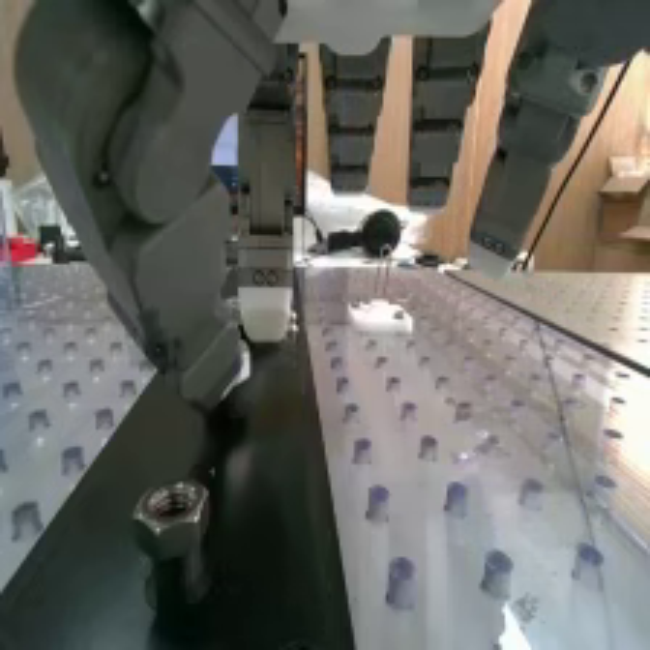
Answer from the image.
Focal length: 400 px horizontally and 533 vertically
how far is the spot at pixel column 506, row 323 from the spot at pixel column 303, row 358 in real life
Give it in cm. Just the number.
17.5
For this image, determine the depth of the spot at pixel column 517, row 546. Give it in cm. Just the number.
10.3
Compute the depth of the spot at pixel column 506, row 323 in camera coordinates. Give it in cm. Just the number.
29.2
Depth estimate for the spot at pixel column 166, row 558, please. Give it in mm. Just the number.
75
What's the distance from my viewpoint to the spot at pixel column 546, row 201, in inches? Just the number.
114.0
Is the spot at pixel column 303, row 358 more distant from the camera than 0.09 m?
yes
